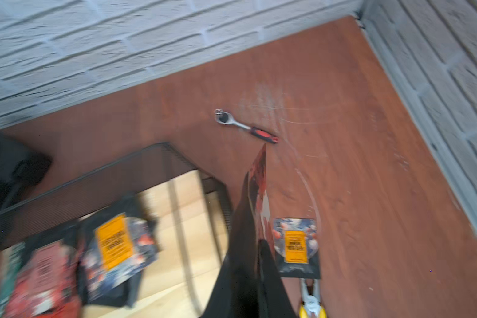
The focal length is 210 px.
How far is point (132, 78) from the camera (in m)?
0.554
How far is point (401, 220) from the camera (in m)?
0.373
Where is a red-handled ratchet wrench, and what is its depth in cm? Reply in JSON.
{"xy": [223, 118], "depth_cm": 47.3}
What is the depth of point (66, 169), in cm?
49.9
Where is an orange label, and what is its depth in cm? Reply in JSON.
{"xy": [112, 235], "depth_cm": 24.9}
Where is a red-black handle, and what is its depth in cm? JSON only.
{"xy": [260, 133], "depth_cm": 44.6}
